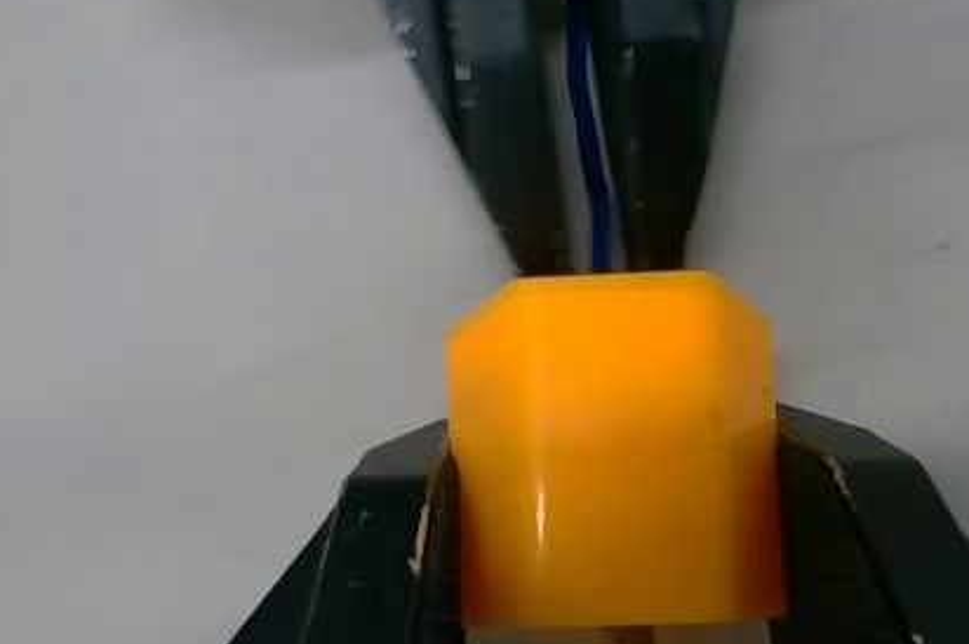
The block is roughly 1.1 inches across.
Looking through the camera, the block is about 3.1 inches away.
